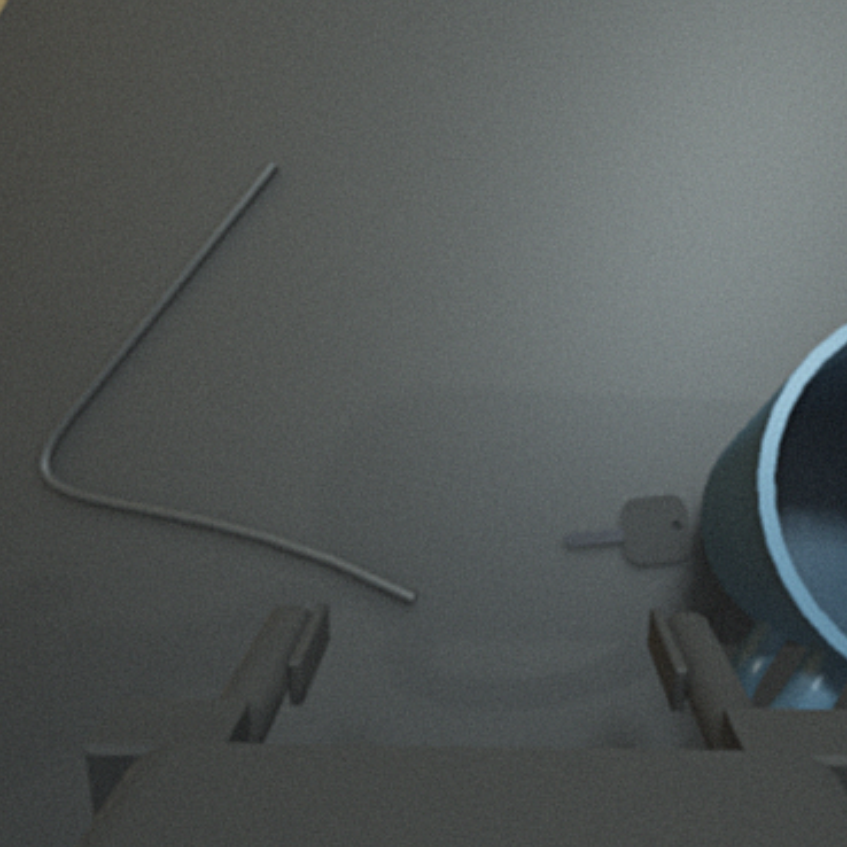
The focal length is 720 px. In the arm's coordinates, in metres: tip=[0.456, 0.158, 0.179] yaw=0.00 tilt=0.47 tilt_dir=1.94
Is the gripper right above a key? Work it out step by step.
Key: at (646, 531)
Spot straight below the gripper: (541, 598)
Gap right in the image ≈ 0.038 m
Gap up in the image ≈ 0.025 m
Image right, in the arm's axes = (cos(yaw), sin(yaw)) = (cos(0.00), sin(0.00)) = (1.000, 0.000)
Image up, in the arm's axes = (-sin(yaw), cos(yaw)) = (0.000, 1.000)
Move = gap right × image right + gap up × image up = 0.038 × (1.000, 0.000) + 0.025 × (0.000, 1.000) = (0.038, 0.025) m
New position = tip + move = (0.456, 0.158) + (0.038, 0.025) = (0.494, 0.183) m
Distance to move = √(0.038² + 0.025²) = 0.045 m
Lined up (within 0.02 m)? 0.045 ≥ 0.02, so no
